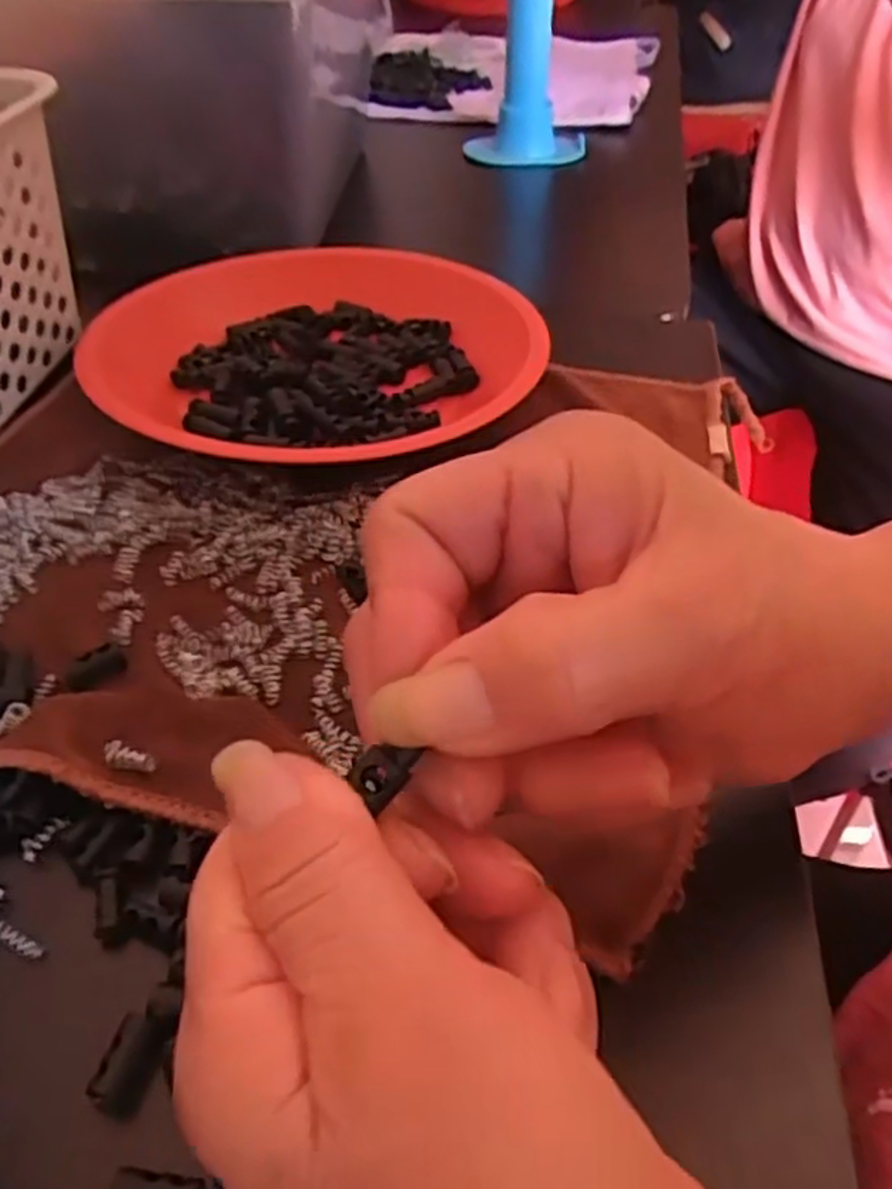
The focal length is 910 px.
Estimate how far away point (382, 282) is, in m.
0.394
